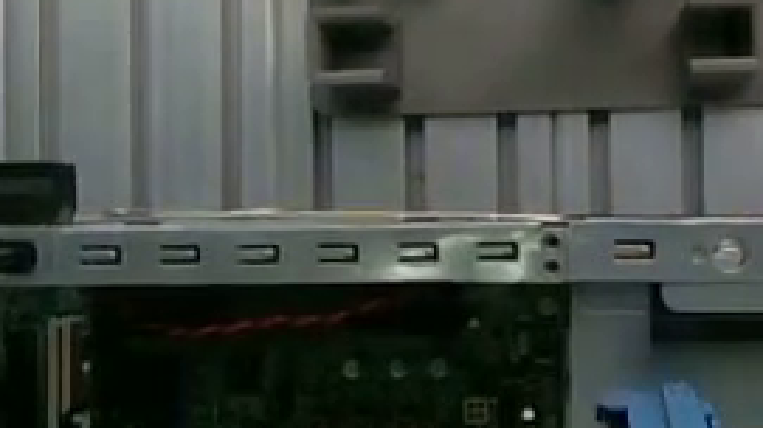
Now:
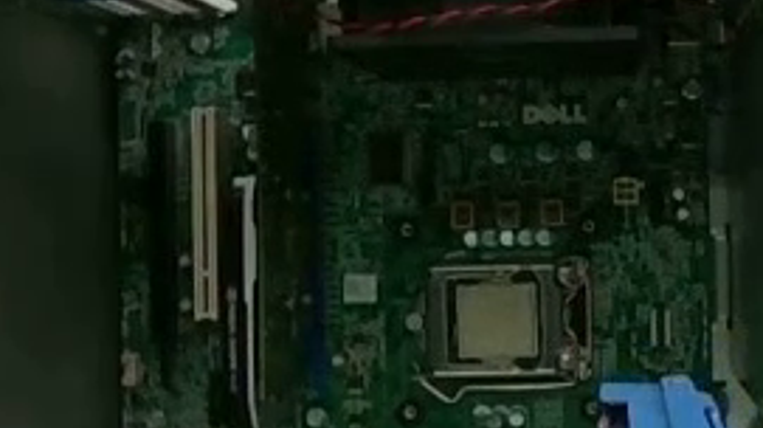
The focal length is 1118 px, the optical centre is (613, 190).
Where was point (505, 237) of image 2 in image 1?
out of view
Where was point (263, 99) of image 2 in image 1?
[97, 342]
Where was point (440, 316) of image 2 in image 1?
out of view
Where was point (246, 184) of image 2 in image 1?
[83, 422]
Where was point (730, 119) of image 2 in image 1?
hidden
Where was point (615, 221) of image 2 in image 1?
out of view
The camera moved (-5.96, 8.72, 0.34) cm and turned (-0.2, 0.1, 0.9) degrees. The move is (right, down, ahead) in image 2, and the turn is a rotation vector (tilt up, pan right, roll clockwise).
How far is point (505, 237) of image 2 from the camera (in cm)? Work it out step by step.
Same point in image 1: out of view, so can't triangulate
Depth: about 45.0 cm
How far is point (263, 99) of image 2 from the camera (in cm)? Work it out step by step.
Same point in image 1: (97, 342)
Lens distortion: small
With the camera's turn undone = (97, 342) rotated by (0.2, -0.1, -0.9) degrees = (97, 346)
Parallax in y = 346 - 99 = 247 px
Pixels from centre = 346 - 190 = 156 px
Depth = (focal length * move down - pixels from centre * move ahead) / parallax = (1118 * 8.72 - 156 * 0.34) / 247 = (9748.96 - 53.04) / 247 = 9695.92 / 247 = 39.3 cm
